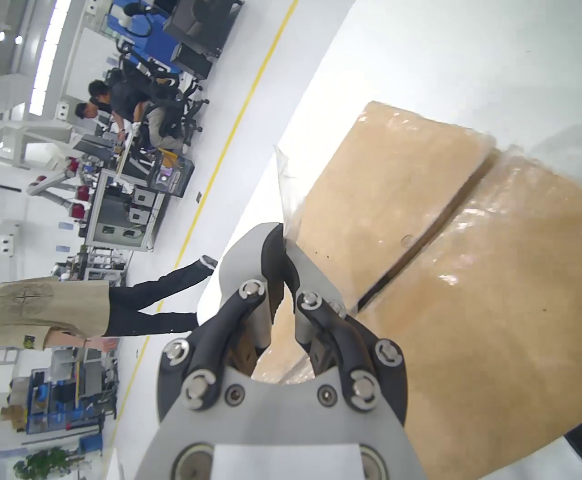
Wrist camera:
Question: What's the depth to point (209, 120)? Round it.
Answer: I'd say 2.6 m.

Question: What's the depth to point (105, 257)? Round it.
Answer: I'd say 4.8 m.

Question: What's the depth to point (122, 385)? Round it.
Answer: I'd say 3.8 m.

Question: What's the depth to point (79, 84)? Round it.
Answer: I'd say 4.2 m.

